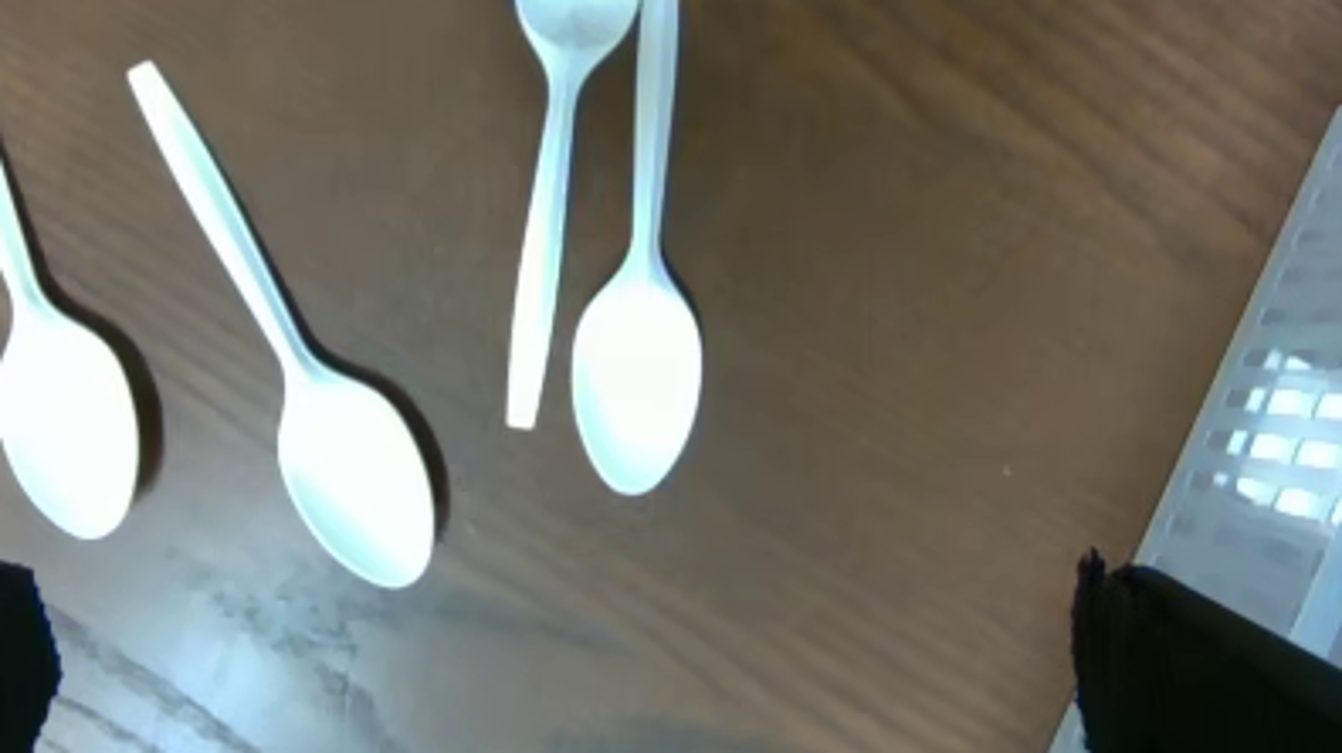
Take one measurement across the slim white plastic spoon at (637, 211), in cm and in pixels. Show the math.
Actual size ≈ 13.6 cm
Edges: (637, 32), (637, 493)
Size in the image = 493 - 32 = 461 px
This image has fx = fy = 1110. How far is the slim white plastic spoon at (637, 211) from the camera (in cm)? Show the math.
Distance = focal length × actual size / size in the image = 1110 × 13.6 / 461 = 32.7 cm
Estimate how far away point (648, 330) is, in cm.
31.9
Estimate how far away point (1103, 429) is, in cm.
33.5
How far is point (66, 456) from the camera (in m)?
0.309
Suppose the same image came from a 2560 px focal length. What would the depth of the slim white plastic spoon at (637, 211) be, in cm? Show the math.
Distance = focal length × actual size / size in the image = 2560 × 13.6 / 461 = 75.5 cm
